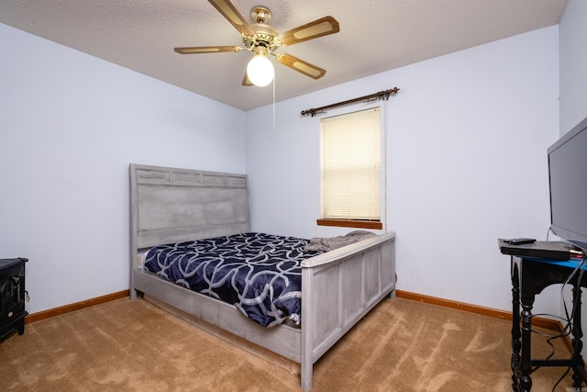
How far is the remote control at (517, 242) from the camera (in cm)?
135.5
